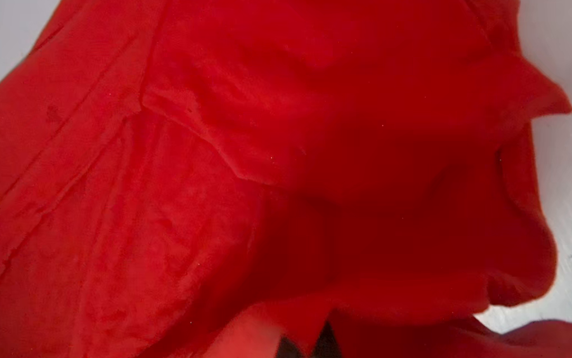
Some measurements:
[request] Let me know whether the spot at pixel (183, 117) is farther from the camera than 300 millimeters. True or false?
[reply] false
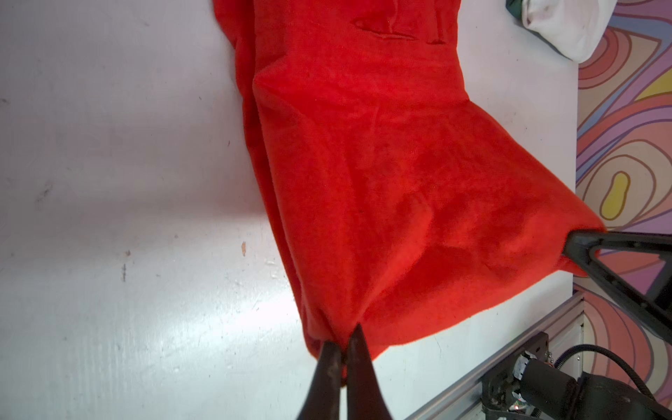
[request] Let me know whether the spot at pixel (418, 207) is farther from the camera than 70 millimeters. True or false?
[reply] true
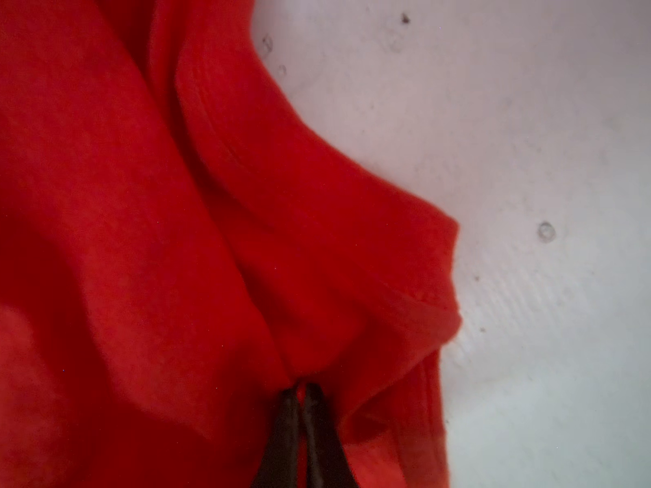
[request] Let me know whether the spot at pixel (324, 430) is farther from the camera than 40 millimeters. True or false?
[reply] true
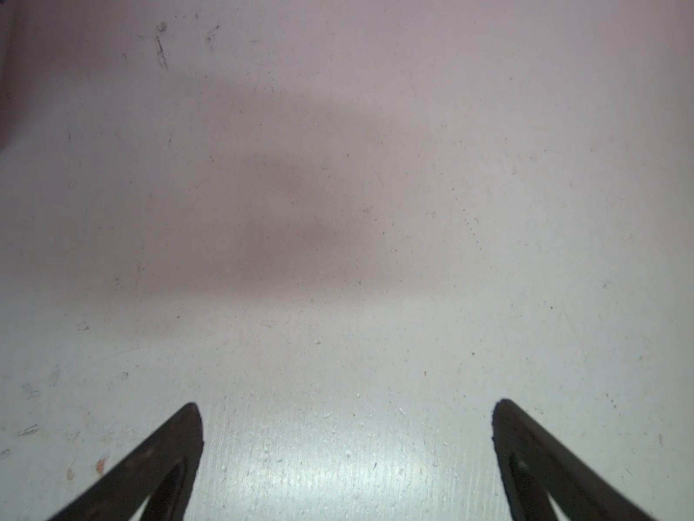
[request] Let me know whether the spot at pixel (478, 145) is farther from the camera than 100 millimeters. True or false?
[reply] true
